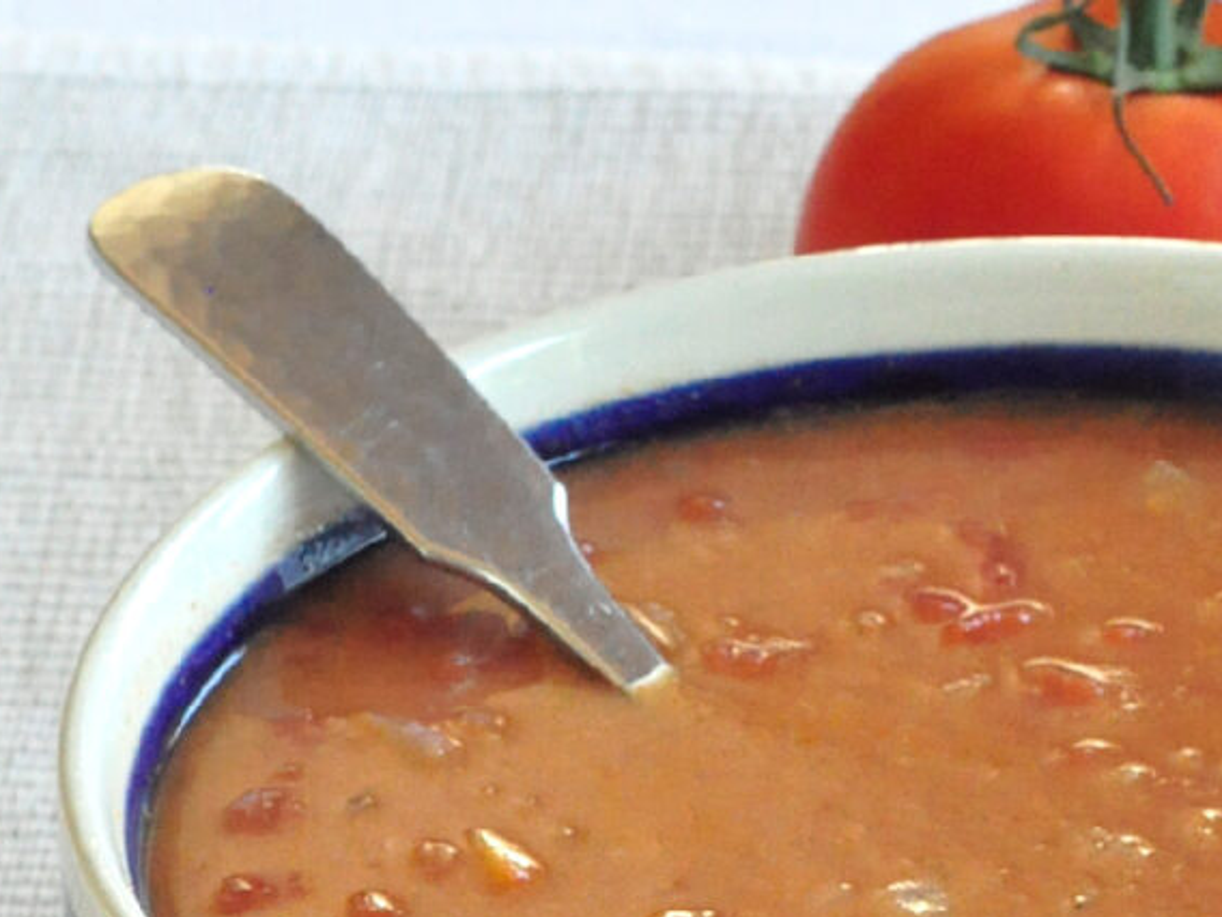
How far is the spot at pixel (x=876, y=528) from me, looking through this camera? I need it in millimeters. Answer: 523mm.
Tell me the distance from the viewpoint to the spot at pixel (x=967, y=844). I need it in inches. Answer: 18in.
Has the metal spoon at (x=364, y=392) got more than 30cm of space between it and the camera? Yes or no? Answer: Yes.
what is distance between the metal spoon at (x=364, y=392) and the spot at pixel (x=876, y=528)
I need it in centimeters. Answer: It comes to 6cm.
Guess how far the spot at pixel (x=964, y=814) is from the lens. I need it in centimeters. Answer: Somewhere near 47cm.
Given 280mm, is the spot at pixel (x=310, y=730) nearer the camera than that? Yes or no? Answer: No.
